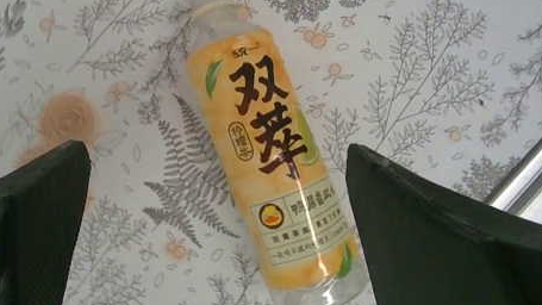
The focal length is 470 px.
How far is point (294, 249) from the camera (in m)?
0.271
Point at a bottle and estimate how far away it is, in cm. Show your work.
Position in the image: (288, 199)
Edge pixels: (223, 166), (310, 133)
Size in the image = √((310 − 223)² + (166 − 133)²) = 93 px
Real size ≈ 5.8 cm
Depth = focal length × real size / size in the image = 470 × 5.8 / 93 = 29.3 cm
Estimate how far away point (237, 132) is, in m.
0.282
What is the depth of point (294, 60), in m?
0.343
